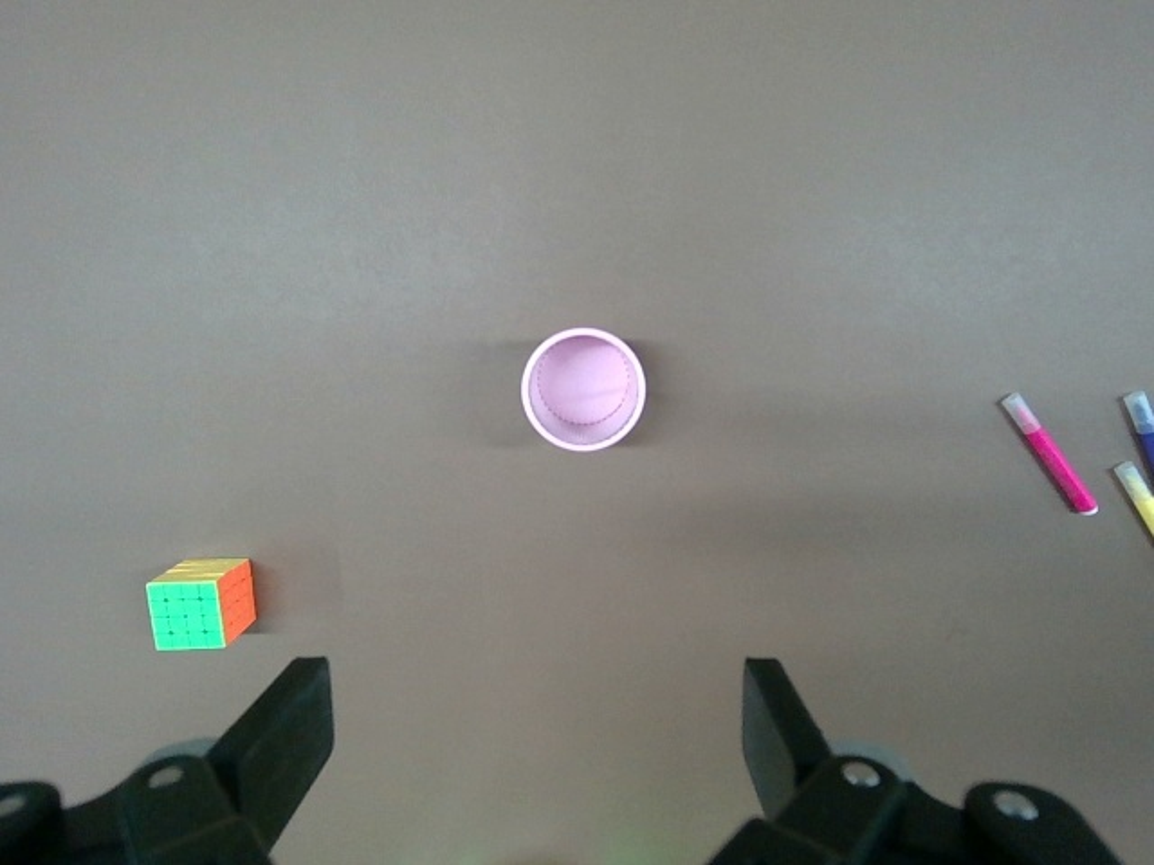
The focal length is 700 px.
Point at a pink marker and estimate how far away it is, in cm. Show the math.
Location: (1043, 446)
Opposite edges: (1008, 395), (1092, 515)
Apparent size = sqrt((1092 - 1008)^2 + (515 - 395)^2) = 146 px
Actual size: about 13.4 cm
Depth = focal length * actual size / apparent size = 700 * 13.4 / 146 = 64.2 cm
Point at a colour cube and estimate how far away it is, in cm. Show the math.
Location: (202, 608)
Opposite edges: (197, 558), (204, 647)
Apparent size = sqrt((204 - 197)^2 + (647 - 558)^2) = 89 px
Actual size: about 8.0 cm
Depth = focal length * actual size / apparent size = 700 * 8.0 / 89 = 62.9 cm
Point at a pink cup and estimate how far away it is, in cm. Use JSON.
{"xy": [583, 382], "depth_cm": 60.0}
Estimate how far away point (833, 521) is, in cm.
62.5
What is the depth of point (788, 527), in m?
0.625
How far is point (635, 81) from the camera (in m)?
0.566
